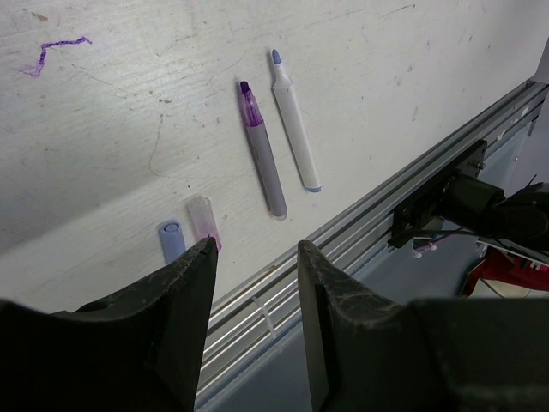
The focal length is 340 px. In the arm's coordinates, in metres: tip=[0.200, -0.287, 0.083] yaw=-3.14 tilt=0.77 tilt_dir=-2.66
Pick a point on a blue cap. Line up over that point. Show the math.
Blue cap: pixel (172, 240)
Going straight down, the gripper lands at: (181, 190)
Gap right in the image ~ -0.013 m
Gap up in the image ~ -0.026 m
Image right, in the arm's axes = (cos(yaw), sin(yaw)) = (cos(-3.14), sin(-3.14)) = (-1.000, -0.002)
Image up, in the arm's axes = (-sin(yaw), cos(yaw)) = (0.002, -1.000)
Move = gap right * image right + gap up * image up = -0.013 * (-1.000, -0.002) + (-0.026) * (0.002, -1.000) = (0.013, 0.026) m
Goal = tip + move = (0.200, -0.287) + (0.013, 0.026) = (0.213, -0.261) m
Length of the move = sqrt(0.013**2 + 0.026**2) = 0.029 m
Lined up before moving (within 0.02 m)? 0.029 >= 0.02, so no
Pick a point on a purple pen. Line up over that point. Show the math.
Purple pen: pixel (260, 143)
Going straight down, the gripper lands at: (181, 190)
Gap right in the image ~ 0.051 m
Gap up in the image ~ 0.019 m
Image right, in the arm's axes = (cos(yaw), sin(yaw)) = (cos(-3.14), sin(-3.14)) = (-1.000, -0.002)
Image up, in the arm's axes = (-sin(yaw), cos(yaw)) = (0.002, -1.000)
Move = gap right * image right + gap up * image up = 0.051 * (-1.000, -0.002) + 0.019 * (0.002, -1.000) = (-0.051, -0.019) m
Goal = tip + move = (0.200, -0.287) + (-0.051, -0.019) = (0.149, -0.306) m
Length of the move = sqrt((-0.051)**2 + (-0.019)**2) = 0.054 m
Lined up before moving (within 0.02 m)? 0.054 >= 0.02, so no
